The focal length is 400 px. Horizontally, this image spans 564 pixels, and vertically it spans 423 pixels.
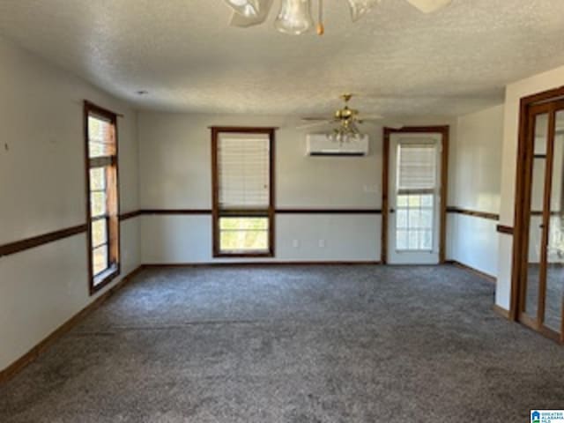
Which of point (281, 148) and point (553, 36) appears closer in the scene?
point (553, 36)

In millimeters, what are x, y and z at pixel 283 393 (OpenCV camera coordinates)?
(8, 1150, 2518)

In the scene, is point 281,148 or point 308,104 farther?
point 281,148

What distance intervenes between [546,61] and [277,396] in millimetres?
3202

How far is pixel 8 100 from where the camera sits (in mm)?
2771

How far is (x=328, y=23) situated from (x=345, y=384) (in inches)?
90.2

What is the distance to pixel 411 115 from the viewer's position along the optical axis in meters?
6.02

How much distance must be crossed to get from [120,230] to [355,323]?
124 inches

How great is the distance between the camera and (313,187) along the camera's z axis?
6.18 m

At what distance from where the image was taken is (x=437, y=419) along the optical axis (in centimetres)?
225

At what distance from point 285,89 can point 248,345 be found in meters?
2.58

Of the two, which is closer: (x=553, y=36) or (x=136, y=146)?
(x=553, y=36)

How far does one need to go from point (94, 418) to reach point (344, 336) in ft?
6.48

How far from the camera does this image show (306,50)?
9.64 ft

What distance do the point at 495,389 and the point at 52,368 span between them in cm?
302

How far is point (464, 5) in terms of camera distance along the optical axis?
7.02 ft

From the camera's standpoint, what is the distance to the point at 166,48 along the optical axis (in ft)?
9.45

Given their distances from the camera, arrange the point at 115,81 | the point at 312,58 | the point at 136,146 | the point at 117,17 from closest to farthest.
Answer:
the point at 117,17 < the point at 312,58 < the point at 115,81 < the point at 136,146

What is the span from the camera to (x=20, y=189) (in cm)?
290

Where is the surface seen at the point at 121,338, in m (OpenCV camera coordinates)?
(-1.36, 1.07, 3.36)

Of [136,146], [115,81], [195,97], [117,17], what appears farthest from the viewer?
[136,146]

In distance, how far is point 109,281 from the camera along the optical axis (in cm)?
464

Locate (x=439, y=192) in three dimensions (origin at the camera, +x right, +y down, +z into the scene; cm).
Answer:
(248, -30, 628)
